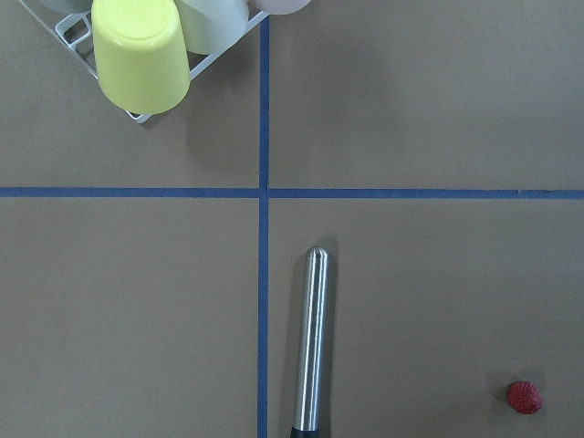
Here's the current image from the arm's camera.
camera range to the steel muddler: 409 millimetres
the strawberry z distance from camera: 404 millimetres
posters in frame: NO
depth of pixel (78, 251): 427 millimetres
